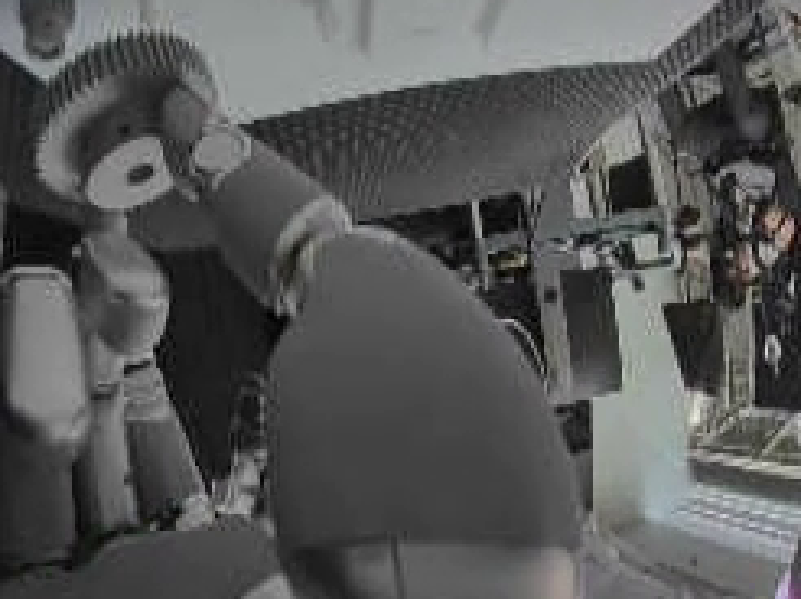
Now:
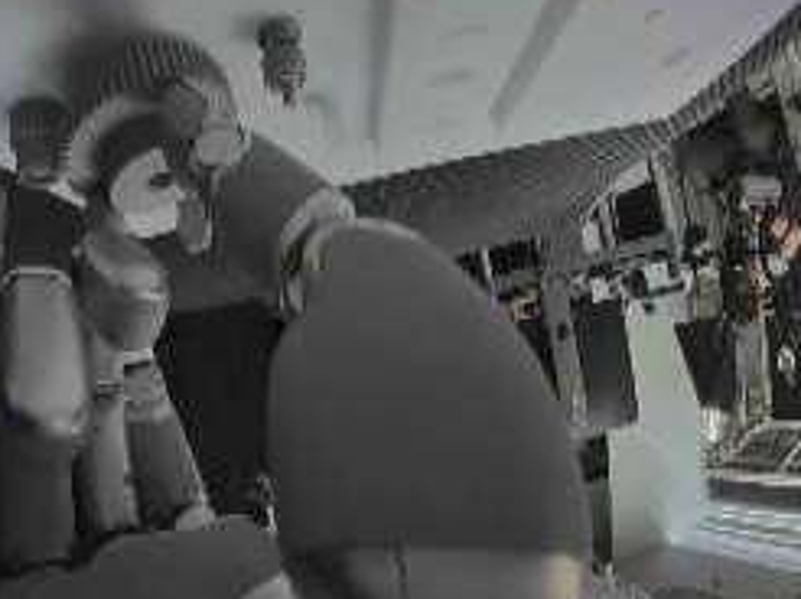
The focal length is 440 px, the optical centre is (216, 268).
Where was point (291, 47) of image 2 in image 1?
out of view
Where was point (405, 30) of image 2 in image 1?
out of view
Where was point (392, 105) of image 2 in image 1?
[380, 5]
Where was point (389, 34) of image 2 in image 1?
out of view
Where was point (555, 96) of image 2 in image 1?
[539, 14]
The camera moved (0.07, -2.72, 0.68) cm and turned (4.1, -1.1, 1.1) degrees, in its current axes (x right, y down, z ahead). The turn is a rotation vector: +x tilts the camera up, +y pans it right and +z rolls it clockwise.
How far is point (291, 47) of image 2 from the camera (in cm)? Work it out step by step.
Same point in image 1: out of view, so can't triangulate
Depth by eye ~ 12.5 cm
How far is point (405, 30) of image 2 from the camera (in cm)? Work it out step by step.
Same point in image 1: out of view, so can't triangulate
Depth by eye ~ 12.5 cm
